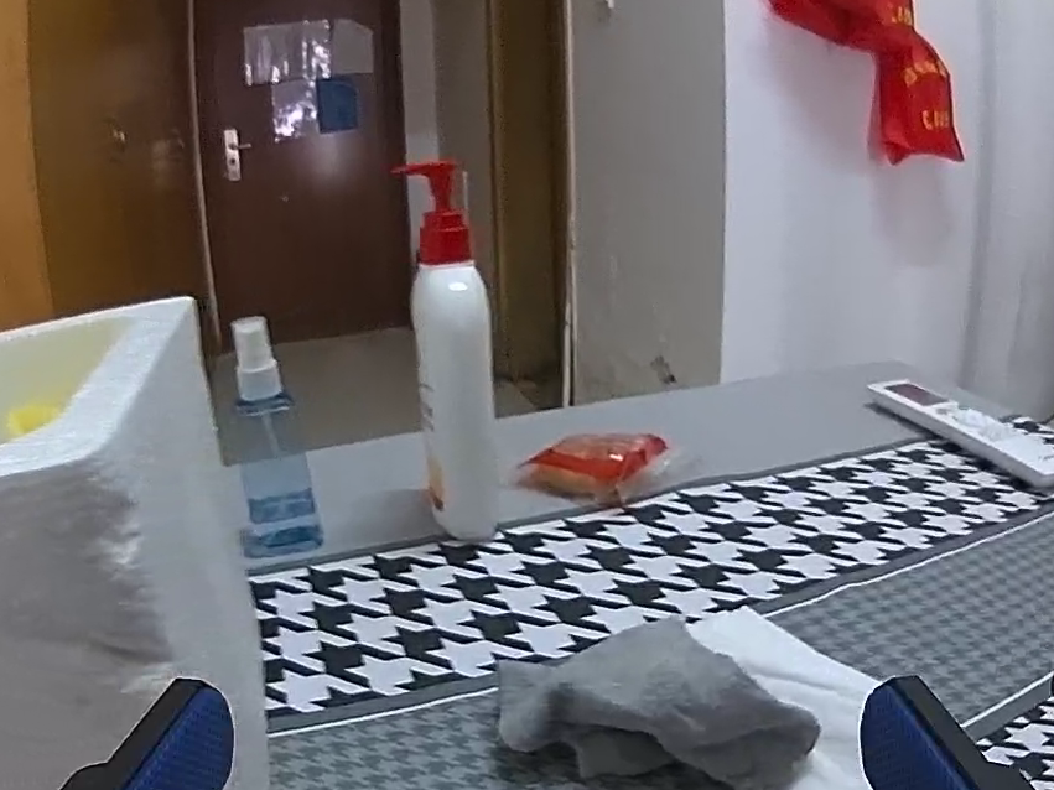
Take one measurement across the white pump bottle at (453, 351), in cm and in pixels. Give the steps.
Actual size: about 19.9 cm
Edge pixels: (437, 161), (470, 539)
Apparent size = sqrt((470 - 437)^2 + (539 - 161)^2) = 379 px
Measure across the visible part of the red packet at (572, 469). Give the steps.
Actual size: about 8.2 cm
Edge pixels: (520, 469), (654, 469)
Apparent size = 654 - 520 = 134 px
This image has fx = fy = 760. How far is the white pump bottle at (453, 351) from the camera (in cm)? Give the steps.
Depth = focal length * actual size / apparent size = 760 * 19.9 / 379 = 39.9 cm
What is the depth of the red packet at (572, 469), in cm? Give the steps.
Depth = focal length * actual size / apparent size = 760 * 8.2 / 134 = 46.5 cm
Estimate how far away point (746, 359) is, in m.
1.531
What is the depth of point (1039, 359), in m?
1.853
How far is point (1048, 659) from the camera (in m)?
0.287
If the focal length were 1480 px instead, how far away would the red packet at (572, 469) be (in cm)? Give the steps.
Depth = focal length * actual size / apparent size = 1480 * 8.2 / 134 = 90.6 cm
